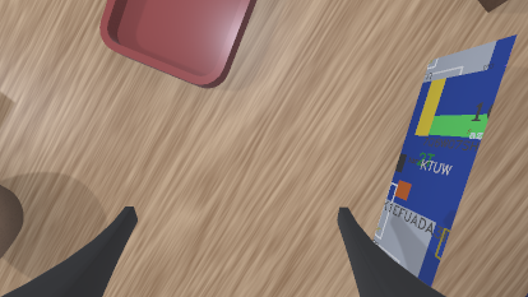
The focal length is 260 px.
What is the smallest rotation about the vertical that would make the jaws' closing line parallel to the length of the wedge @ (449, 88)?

Approx. 75°.

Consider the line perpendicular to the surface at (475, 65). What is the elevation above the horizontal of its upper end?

Approx. 14°.

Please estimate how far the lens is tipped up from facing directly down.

Approx. 6°.

